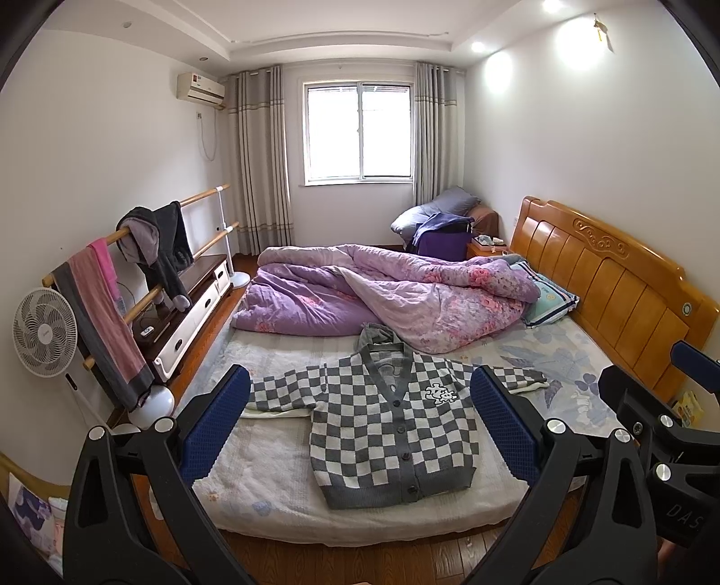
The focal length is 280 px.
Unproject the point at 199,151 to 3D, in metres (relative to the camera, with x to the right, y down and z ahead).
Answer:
(-1.830, -1.530, 2.428)

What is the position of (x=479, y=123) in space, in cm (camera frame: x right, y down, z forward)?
(134.2, -189.1, 258.0)

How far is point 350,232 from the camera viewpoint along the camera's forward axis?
11.691ft

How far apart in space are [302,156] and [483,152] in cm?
216.5

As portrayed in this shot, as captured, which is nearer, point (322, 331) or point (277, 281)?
point (322, 331)

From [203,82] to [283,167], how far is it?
1512 millimetres

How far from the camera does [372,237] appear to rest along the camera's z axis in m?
3.600

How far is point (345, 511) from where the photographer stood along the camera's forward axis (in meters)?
0.585

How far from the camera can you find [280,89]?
260.6 centimetres

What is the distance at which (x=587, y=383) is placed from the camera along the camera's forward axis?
2.885 feet

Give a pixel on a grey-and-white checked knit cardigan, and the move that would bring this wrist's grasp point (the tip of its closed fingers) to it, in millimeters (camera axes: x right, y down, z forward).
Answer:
(392, 432), offset (96, 437, 686)

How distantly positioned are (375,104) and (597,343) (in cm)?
335.1

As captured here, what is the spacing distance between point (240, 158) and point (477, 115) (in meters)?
2.936

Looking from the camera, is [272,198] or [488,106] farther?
[272,198]

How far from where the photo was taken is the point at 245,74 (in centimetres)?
242.2

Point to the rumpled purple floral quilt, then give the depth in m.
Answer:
(383, 293), 1.396 m

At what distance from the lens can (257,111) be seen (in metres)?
2.711

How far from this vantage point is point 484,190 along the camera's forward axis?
9.185ft

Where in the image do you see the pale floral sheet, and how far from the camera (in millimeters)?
(557, 360), 1058 millimeters

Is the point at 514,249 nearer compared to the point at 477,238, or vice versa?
the point at 514,249

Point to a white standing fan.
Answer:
[45,332]
